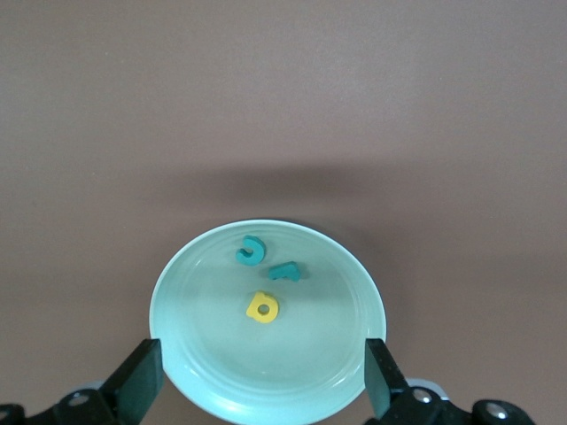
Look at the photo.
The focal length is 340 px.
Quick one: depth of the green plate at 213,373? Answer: ~31.3 cm
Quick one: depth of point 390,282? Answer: ~29.2 cm
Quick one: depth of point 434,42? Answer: ~24.5 cm
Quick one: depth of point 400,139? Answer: ~26.3 cm
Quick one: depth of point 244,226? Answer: ~26.4 cm
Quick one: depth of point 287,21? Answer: ~24.6 cm
